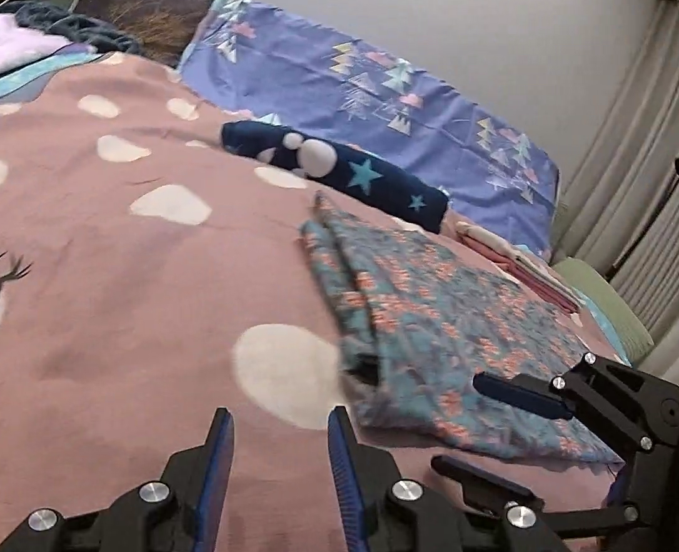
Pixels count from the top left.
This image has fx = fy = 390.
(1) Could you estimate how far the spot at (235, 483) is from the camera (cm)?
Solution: Around 12.5cm.
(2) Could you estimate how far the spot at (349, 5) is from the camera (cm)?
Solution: Around 117.3cm.
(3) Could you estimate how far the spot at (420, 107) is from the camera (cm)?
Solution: Around 121.7cm.
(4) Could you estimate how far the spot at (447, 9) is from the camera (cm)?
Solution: Around 123.3cm.
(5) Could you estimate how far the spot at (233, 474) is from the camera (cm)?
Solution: Around 12.8cm.
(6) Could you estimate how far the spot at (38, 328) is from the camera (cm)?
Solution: Around 14.3cm.
